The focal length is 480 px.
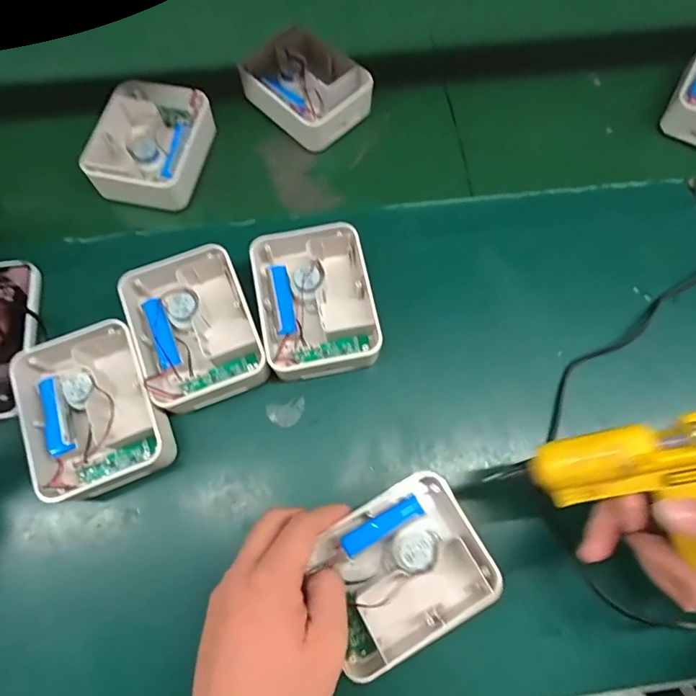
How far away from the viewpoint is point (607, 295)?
47.1 cm

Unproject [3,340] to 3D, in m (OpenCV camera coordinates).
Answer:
(-0.308, -0.007, 0.428)

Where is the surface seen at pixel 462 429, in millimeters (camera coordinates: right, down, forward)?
(100, 71, 421)

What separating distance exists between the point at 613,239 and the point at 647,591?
328mm

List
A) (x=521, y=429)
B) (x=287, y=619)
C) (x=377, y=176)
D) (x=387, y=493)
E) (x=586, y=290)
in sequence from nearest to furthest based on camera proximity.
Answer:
(x=287, y=619), (x=387, y=493), (x=521, y=429), (x=586, y=290), (x=377, y=176)

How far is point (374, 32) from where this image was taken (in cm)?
75.8

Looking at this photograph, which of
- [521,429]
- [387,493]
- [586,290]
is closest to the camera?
[387,493]

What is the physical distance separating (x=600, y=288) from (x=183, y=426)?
0.417 meters

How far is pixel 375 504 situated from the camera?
0.368 m

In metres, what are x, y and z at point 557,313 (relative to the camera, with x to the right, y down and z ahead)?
(0.201, -0.034, 0.461)

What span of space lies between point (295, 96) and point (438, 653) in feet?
1.769

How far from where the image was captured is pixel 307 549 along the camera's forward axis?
31.8 centimetres

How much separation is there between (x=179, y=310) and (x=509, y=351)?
11.80 inches

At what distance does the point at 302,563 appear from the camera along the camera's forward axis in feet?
1.020

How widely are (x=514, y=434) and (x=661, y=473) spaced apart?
0.446 ft

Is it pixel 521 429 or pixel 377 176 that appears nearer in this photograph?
pixel 521 429

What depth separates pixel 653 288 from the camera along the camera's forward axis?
463mm

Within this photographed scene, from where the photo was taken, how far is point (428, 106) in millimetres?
551

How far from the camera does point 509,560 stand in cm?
37.2

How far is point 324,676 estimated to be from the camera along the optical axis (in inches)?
11.11

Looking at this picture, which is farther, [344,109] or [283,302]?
[344,109]

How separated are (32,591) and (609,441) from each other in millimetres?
443
